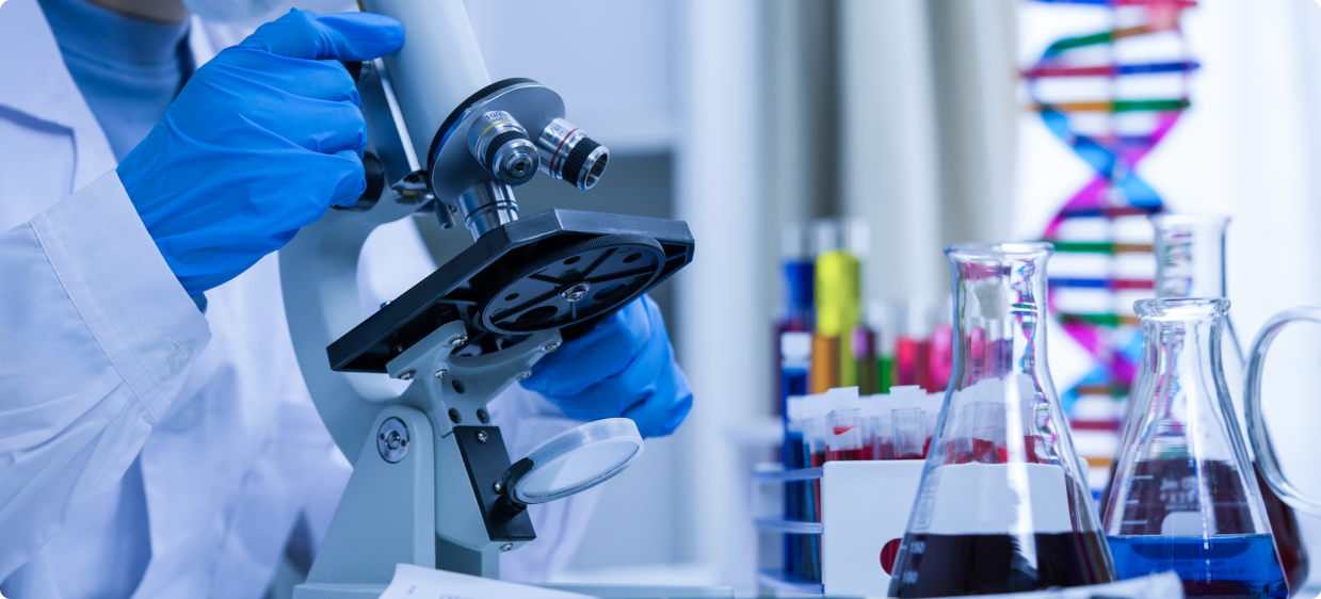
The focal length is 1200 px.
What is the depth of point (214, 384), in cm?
56.3
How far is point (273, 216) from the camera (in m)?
0.42
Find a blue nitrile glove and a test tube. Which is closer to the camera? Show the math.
Blue nitrile glove: at (618, 372), depth ≈ 52.8 cm
Test tube: at (940, 349), depth ≈ 71.5 cm
Comparison: 52.8 < 71.5
Closer to the camera: blue nitrile glove
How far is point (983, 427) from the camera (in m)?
0.34
